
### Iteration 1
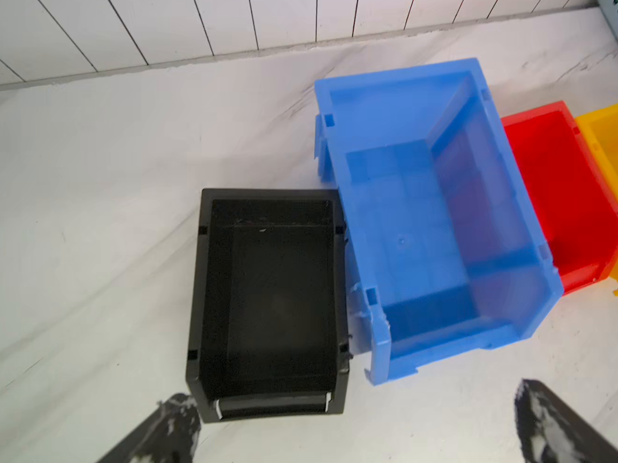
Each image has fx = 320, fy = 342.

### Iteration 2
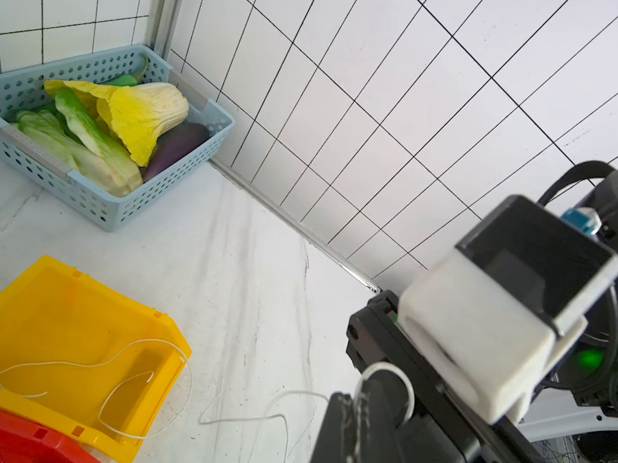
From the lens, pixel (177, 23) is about twenty-two inches away.
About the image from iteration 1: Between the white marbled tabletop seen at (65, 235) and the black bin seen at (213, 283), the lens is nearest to the black bin.
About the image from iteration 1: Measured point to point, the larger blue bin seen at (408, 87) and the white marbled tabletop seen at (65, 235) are fourteen inches apart.
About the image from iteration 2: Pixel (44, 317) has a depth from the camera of fifteen inches.
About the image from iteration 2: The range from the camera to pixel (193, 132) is twenty-four inches.
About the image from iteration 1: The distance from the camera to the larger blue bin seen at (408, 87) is eleven inches.
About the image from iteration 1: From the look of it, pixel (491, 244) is eleven inches from the camera.
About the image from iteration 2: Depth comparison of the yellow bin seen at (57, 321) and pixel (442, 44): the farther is pixel (442, 44).
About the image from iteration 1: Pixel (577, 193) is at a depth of twelve inches.
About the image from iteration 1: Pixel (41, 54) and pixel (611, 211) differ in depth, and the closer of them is pixel (611, 211).
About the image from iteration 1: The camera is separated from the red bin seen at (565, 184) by twelve inches.
